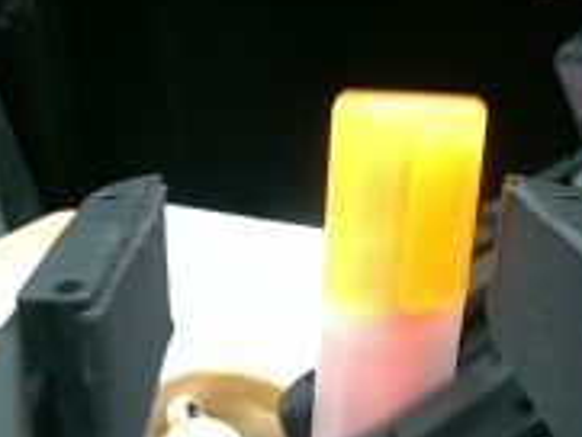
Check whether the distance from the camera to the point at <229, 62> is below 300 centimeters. yes
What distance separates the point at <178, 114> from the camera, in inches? 50.9 inches
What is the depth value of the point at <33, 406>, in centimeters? 7.5 centimeters
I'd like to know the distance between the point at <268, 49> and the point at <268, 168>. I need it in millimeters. 195 millimeters
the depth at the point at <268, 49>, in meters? 1.130 meters
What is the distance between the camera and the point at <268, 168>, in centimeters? 119.4 centimeters
